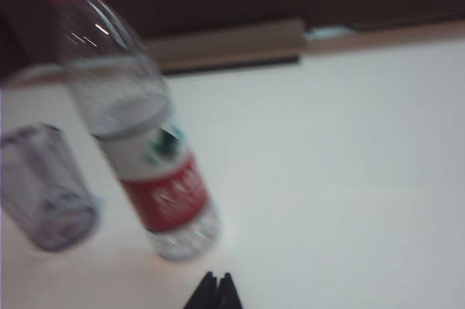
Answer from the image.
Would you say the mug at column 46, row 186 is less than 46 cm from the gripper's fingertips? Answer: yes
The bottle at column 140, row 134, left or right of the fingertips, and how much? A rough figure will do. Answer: left by 7 cm
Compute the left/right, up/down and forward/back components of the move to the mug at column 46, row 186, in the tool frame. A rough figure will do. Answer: left by 19 cm, then down by 12 cm, then forward by 20 cm
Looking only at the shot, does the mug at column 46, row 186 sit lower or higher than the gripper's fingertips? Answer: higher
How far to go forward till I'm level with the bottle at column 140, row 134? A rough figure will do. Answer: about 15 cm
